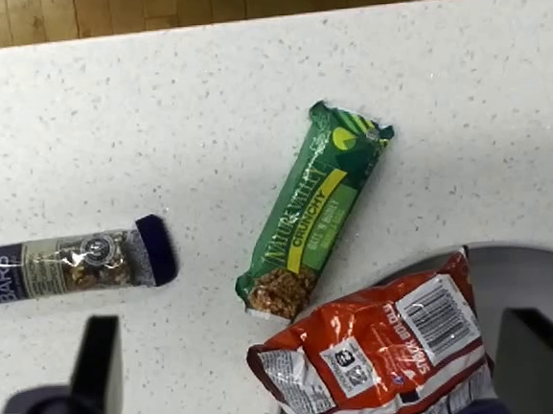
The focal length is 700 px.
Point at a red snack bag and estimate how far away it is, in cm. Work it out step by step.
Location: (374, 368)
Endpoints: (283, 408), (479, 331)
Size in the image = sqrt((479 - 283)^2 + (408 - 331)^2) = 211 px
Actual size ≈ 11.4 cm
Depth = focal length * actual size / size in the image = 700 * 11.4 / 211 = 37.8 cm
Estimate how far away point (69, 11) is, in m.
1.310
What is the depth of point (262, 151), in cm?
41.8
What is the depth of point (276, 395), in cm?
40.5
